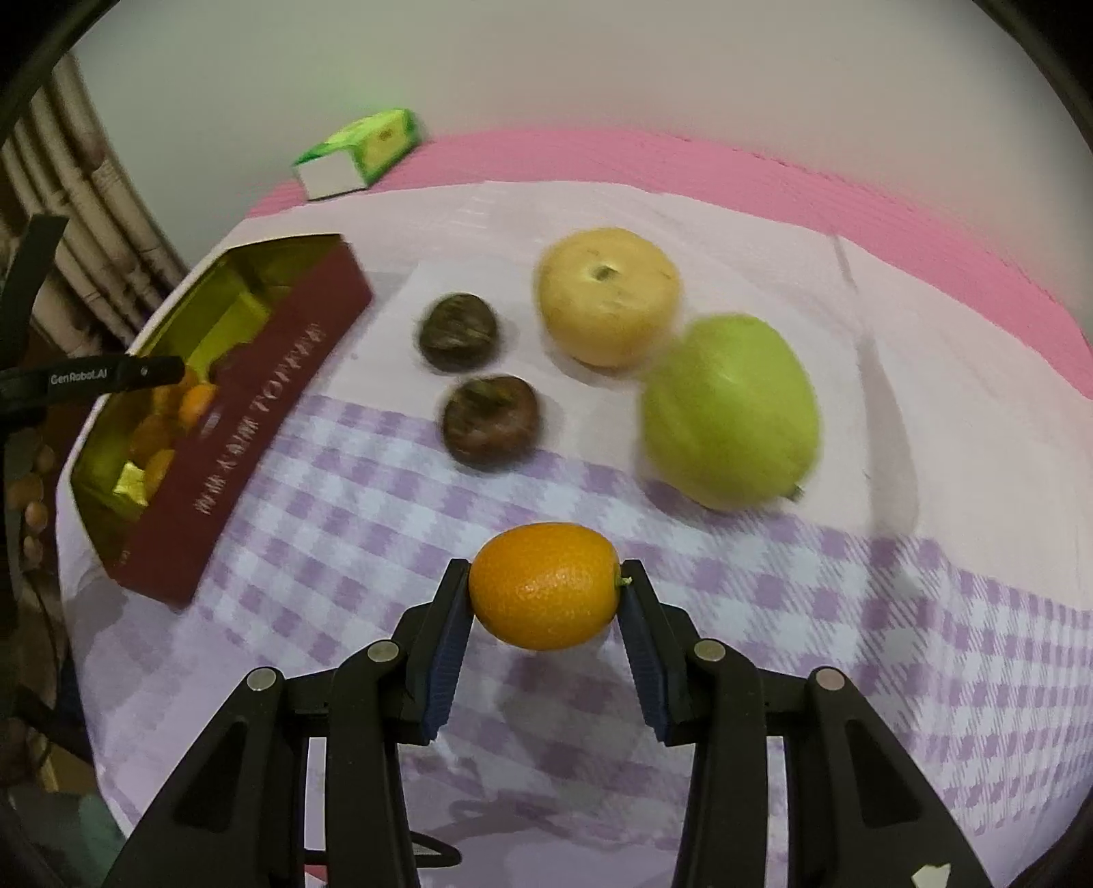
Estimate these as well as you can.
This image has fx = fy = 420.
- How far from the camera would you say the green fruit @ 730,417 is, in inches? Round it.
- Approx. 4 in
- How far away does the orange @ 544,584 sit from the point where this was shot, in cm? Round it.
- Approx. 10 cm
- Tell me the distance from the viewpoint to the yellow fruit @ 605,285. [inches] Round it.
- Approx. 6 in
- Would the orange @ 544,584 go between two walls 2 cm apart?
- No
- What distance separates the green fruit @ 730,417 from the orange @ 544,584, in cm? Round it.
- Approx. 7 cm
